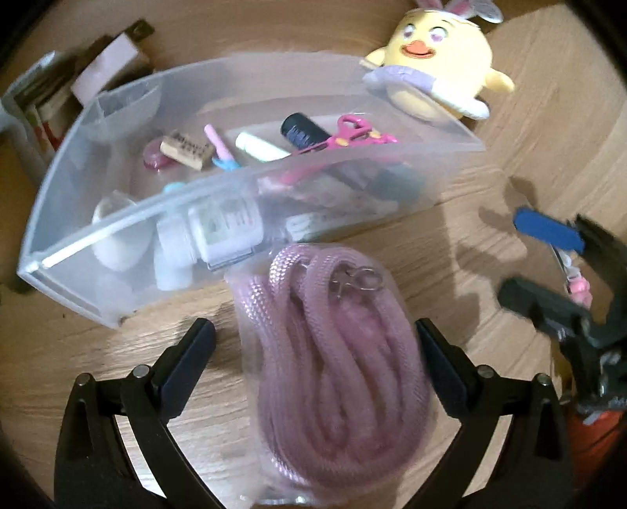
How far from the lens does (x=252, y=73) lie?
16.1cm

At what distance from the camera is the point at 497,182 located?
0.796ft

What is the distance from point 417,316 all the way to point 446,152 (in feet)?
0.33

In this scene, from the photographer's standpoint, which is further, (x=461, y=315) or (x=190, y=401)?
(x=461, y=315)

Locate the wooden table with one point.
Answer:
(509, 117)

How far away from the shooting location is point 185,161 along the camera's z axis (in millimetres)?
155

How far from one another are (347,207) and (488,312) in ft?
0.45

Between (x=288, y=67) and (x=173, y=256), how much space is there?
191mm

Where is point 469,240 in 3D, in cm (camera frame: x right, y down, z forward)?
(13.5, -1.2, 17.7)

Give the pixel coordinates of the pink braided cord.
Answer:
(333, 352)

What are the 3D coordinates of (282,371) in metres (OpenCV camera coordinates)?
(-0.011, 0.043, 0.081)

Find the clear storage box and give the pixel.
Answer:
(242,183)

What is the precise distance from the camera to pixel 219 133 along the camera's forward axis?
0.20 m

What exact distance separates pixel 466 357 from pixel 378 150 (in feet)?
0.30

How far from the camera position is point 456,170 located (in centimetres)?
14.3

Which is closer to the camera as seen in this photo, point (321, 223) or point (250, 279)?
point (250, 279)

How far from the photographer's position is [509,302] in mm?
81

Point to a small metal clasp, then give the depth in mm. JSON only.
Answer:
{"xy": [354, 280], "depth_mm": 119}

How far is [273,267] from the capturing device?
11.3 cm

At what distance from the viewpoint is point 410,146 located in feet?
0.32
